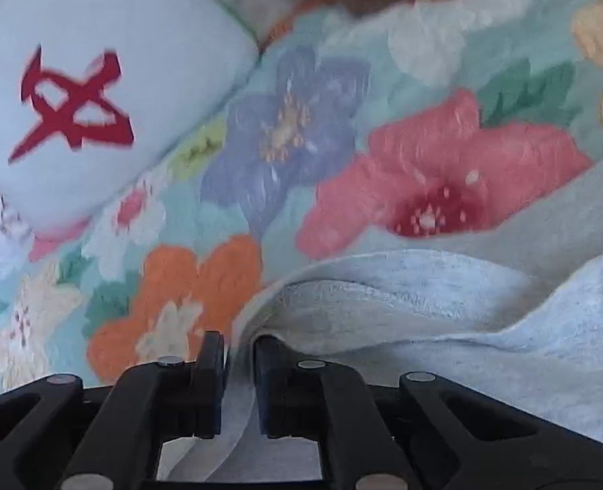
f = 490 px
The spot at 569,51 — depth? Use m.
Around 0.227 m

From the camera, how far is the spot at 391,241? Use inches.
Around 9.2 in

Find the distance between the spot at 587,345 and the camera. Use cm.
Around 12.1 cm

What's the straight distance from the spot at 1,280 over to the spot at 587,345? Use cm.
Around 62.3 cm

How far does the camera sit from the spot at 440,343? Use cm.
Around 13.1 cm

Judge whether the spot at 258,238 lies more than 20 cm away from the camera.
Yes

